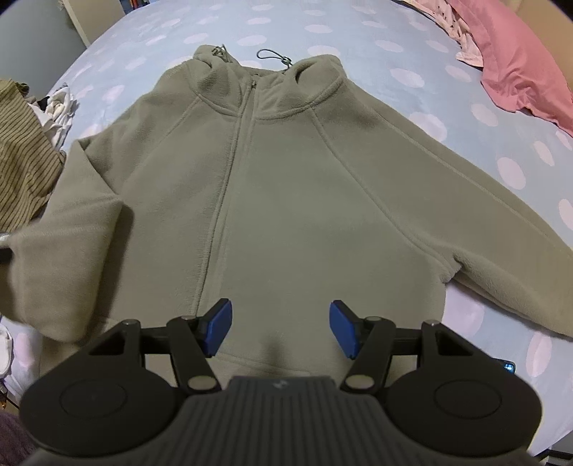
(1) what is distance of the spot at pixel (313, 344) to the camera
Solution: 24.4 cm.
(2) The spot at pixel (338, 158) is how far from the pale blue sheet at (412, 46)?
Solution: 49.1 cm.
(3) Along the optical axis, what's the offset from the spot at pixel (160, 363) to the spot at pixel (268, 270)?
Solution: 5.7 cm.
